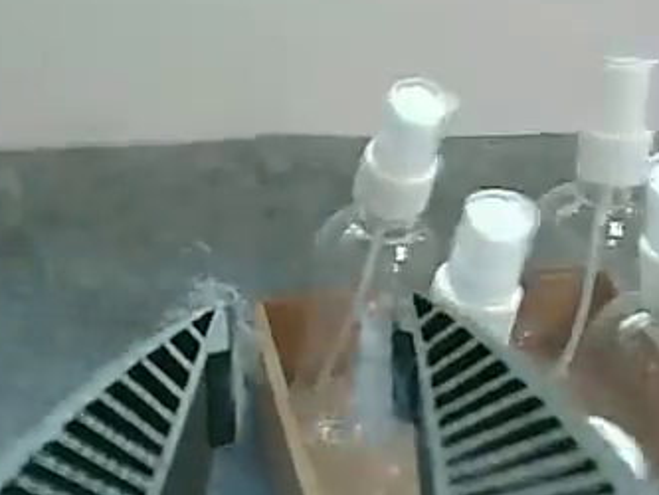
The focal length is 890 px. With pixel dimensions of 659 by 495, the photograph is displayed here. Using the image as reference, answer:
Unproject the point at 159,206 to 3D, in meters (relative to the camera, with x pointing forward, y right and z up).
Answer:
(0.431, -0.083, 0.020)

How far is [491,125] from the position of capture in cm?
53.5

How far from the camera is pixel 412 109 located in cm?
24.3

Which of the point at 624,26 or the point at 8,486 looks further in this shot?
the point at 624,26

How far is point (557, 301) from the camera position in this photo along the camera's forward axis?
1.132 ft

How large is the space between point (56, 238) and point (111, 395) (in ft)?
1.022

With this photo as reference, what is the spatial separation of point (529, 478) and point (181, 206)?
0.353 m

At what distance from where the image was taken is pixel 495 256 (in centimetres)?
21.3

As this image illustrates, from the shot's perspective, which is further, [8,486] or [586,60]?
[586,60]

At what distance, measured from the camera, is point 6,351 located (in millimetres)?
343

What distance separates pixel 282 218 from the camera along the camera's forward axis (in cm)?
43.8

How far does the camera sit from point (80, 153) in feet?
1.503

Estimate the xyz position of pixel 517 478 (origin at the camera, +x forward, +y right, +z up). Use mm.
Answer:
(96, 19, -24)

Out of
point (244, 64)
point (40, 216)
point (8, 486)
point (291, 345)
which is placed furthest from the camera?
point (244, 64)

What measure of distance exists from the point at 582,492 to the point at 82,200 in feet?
1.201

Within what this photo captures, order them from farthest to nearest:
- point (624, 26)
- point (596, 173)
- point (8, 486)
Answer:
point (624, 26) → point (596, 173) → point (8, 486)

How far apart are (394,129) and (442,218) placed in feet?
0.710

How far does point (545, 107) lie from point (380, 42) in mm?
121

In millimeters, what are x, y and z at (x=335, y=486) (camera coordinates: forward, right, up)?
(311, 2, -81)

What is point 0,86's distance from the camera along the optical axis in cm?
43.2

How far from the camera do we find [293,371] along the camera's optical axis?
1.102ft

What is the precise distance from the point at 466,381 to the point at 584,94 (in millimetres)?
466

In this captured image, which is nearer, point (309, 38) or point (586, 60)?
point (309, 38)
